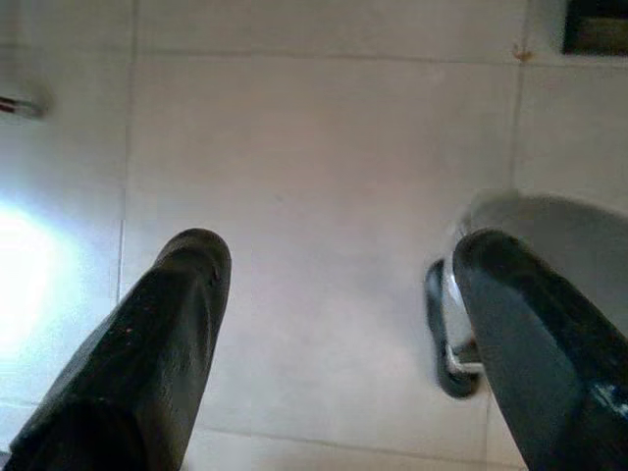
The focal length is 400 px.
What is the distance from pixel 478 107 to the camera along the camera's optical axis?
55.7 cm

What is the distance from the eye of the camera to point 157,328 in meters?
0.06

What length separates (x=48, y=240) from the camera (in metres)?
0.64

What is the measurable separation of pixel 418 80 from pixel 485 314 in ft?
1.78

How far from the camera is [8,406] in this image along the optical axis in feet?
2.12

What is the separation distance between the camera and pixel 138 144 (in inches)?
24.25

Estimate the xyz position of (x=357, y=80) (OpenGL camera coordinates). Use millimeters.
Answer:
(58, 221, -573)

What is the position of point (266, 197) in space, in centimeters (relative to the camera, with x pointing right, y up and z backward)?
(-7.6, 5.4, -59.2)

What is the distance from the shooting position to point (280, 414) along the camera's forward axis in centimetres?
59.5

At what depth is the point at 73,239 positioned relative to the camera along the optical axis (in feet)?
2.07

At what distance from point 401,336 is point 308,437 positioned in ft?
0.68

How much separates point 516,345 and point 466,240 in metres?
0.03

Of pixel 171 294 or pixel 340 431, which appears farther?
pixel 340 431

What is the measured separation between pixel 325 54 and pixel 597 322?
0.58 metres

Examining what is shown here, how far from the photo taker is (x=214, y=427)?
1.986ft

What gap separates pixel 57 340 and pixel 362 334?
0.49 meters

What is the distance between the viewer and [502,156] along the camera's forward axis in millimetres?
554

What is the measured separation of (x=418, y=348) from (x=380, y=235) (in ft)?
0.57

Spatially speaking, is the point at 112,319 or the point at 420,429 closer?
the point at 112,319

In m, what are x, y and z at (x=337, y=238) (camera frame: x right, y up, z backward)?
(0.029, -0.008, -0.582)
